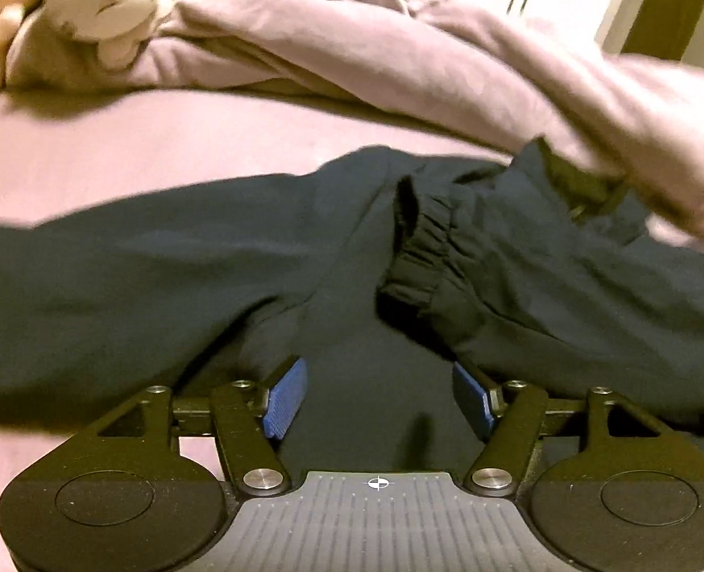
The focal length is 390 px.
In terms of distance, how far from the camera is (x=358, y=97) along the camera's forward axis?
17.51 inches

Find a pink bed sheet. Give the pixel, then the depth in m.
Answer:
[117, 147], 0.321 m

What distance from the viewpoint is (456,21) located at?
0.41 meters

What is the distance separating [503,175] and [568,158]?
0.639ft

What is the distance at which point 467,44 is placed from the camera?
397mm

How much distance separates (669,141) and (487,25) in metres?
0.29

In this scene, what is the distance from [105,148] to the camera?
31.8 cm

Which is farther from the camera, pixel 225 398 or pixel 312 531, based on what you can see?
pixel 225 398

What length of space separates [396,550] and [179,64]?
1.750ft

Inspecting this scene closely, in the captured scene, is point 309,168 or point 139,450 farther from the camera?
point 309,168

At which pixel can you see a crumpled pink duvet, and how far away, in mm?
(426, 58), 383 mm

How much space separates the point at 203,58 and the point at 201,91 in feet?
0.15

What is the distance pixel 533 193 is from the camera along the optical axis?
0.30 metres

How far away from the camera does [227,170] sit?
1.041 feet

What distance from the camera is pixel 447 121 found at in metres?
0.42

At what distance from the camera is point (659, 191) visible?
1.407 ft

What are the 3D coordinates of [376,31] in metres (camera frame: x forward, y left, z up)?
(0.377, -0.024, 0.292)

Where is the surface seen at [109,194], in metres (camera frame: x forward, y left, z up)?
(0.273, 0.205, 0.074)

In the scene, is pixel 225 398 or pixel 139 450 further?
pixel 225 398
